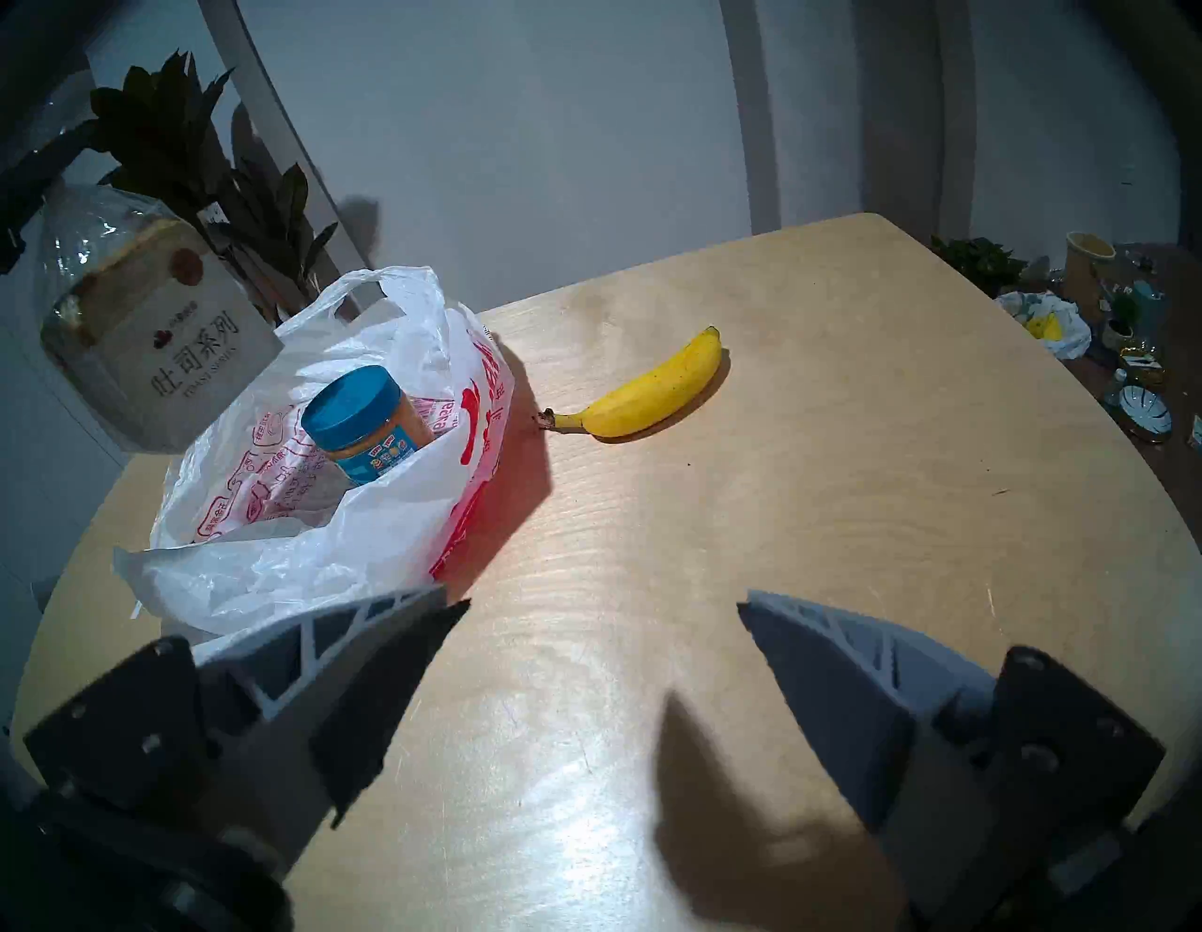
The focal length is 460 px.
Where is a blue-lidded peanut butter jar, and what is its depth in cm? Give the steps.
Position in the image: (360, 419)
Opposite edges: (326, 453), (404, 395)
Span in pixels = sqrt((404 - 326)^2 + (453 - 395)^2) = 97 px
Physical span: about 6.9 cm
Depth = focal length * physical span / span in pixels = 460 * 6.9 / 97 = 32.7 cm
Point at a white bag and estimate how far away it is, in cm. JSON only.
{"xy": [269, 551], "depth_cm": 26.3}
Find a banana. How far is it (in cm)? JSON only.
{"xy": [653, 396], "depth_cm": 32.0}
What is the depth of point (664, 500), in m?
0.29
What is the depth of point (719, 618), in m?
0.23
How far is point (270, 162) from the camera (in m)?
1.12
